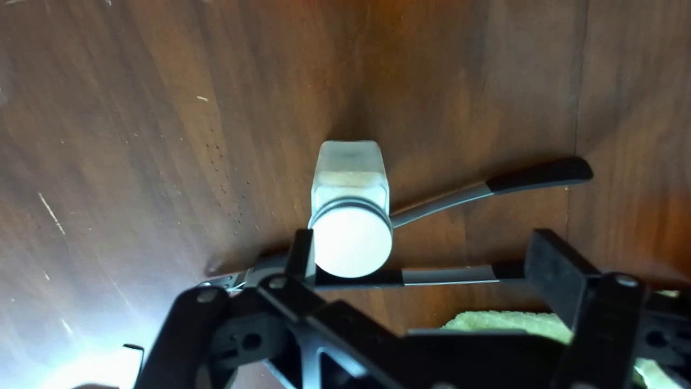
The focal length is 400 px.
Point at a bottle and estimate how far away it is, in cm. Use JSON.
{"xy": [349, 220], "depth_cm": 19.3}
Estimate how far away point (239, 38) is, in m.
0.253
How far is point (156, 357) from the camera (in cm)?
8.6
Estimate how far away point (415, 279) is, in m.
0.329
